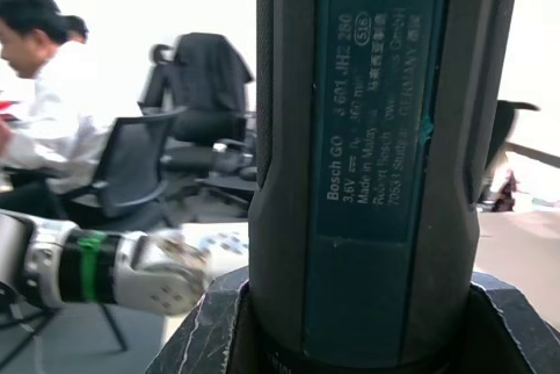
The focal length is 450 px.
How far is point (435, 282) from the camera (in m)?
0.066
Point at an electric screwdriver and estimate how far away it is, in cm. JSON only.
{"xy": [378, 84], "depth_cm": 5.7}
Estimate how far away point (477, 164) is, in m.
0.063
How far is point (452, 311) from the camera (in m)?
0.071
